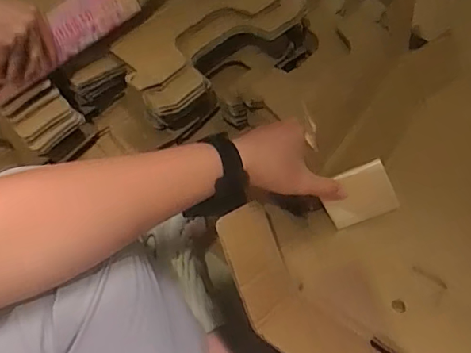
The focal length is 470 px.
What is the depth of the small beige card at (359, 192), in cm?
53.6
